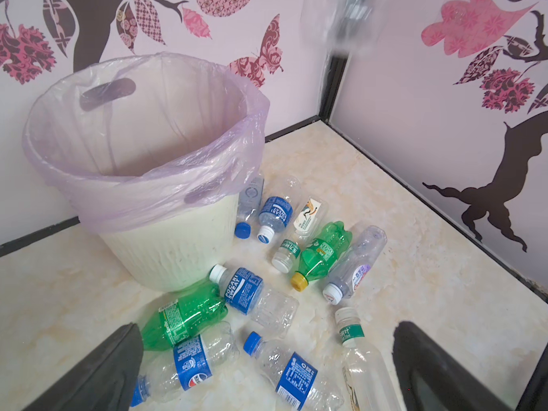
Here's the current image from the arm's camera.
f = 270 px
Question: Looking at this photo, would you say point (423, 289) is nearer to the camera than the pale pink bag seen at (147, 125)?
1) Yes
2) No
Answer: 2

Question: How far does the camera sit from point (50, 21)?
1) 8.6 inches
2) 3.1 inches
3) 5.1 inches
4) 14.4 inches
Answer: 4

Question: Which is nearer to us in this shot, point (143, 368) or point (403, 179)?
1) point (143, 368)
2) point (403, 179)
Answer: 1

